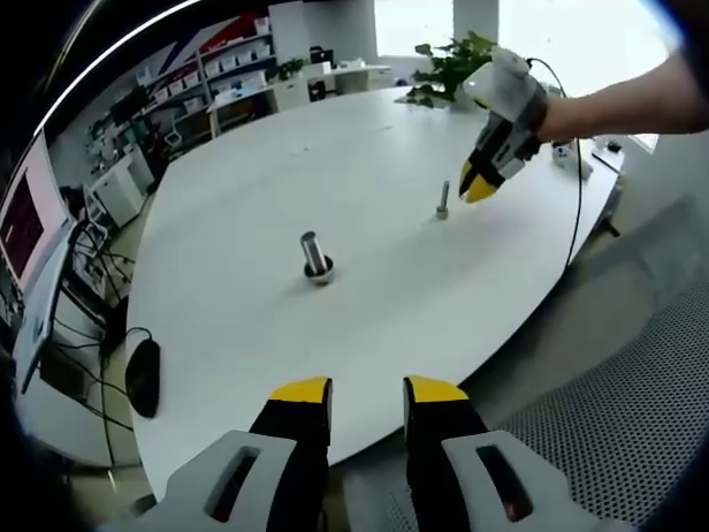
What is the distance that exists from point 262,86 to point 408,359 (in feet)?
10.965

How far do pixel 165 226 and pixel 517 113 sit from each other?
67.4 centimetres

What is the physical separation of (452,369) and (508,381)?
6.5 centimetres

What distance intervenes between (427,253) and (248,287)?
0.789ft

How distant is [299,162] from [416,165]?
0.849 feet

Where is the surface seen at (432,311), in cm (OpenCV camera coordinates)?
(8.5, 5.0, 25.4)

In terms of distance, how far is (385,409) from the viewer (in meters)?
0.195

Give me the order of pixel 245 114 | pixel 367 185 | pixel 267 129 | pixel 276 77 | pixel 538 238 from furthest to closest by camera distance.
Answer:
pixel 245 114 → pixel 276 77 → pixel 267 129 → pixel 367 185 → pixel 538 238

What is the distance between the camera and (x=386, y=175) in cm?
43.5

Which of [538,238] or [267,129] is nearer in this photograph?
[538,238]

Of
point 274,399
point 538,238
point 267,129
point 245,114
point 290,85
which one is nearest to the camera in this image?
point 274,399

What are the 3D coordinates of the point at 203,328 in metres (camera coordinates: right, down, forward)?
(-0.199, 0.081, 0.267)

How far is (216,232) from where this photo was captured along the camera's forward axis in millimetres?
390

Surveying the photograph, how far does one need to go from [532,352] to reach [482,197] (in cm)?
19.7

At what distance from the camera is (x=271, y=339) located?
252mm

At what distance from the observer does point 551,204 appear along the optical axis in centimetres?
35.4

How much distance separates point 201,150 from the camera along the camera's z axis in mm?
776

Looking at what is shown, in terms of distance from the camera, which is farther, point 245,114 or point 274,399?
point 245,114

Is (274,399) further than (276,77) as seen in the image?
No

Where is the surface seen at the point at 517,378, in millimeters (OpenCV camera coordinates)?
(168, 116, 191)

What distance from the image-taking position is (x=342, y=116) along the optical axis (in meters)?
0.733

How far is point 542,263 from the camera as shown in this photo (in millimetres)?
273

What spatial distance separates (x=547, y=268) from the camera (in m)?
0.267
